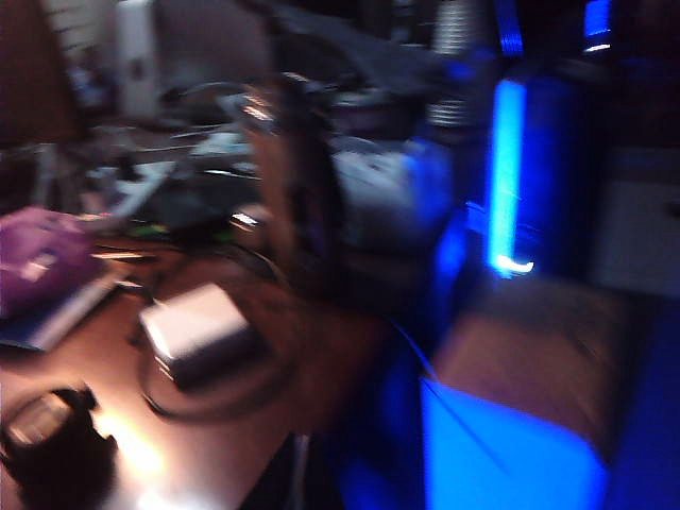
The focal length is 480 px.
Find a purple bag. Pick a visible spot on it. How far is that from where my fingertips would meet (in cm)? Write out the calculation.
Where the fingertips would meet: pixel (300, 441), depth ~ 9.6 cm
Purple bag: pixel (48, 260), depth ~ 54.6 cm
Ahead = object depth - fingertip depth = 54.6 - 9.6 = 45.0 cm
Right of the fingertips ~ -32.6 cm
Down from the fingertips ~ -2.9 cm
Distance = sqrt(ahead**2 + right**2 + down**2) = sqrt(45.0**2 + (-32.6)**2 + (-2.9)**2) = 55.6 cm
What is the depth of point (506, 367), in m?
0.36
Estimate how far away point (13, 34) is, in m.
0.60
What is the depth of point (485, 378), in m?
0.35
